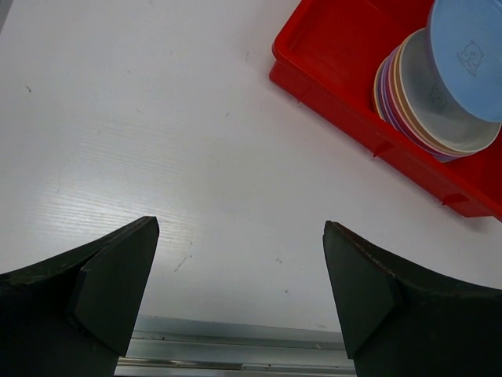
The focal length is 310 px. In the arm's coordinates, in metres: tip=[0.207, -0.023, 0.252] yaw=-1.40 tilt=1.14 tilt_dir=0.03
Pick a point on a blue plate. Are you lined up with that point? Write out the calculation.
Blue plate: pixel (464, 27)
Where the gripper would land if lowered vertically: (189, 249)
Gap right in the picture: about 0.318 m
Gap up in the picture: about 0.277 m
Picture right, in the arm's axes = (cos(yaw), sin(yaw)) = (cos(-1.40), sin(-1.40)) = (0.170, -0.985)
Picture up, in the arm's axes = (-sin(yaw), cos(yaw)) = (0.985, 0.170)
Move = gap right * picture right + gap up * picture up = 0.318 * (0.170, -0.985) + 0.277 * (0.985, 0.170) = (0.327, -0.266) m
Goal = tip + move = (0.207, -0.023) + (0.327, -0.266) = (0.534, -0.289) m
Length of the move = sqrt(0.327^2 + (-0.266)^2) = 0.422 m
Lined up (within 0.02 m)? 0.422 >= 0.02, so no
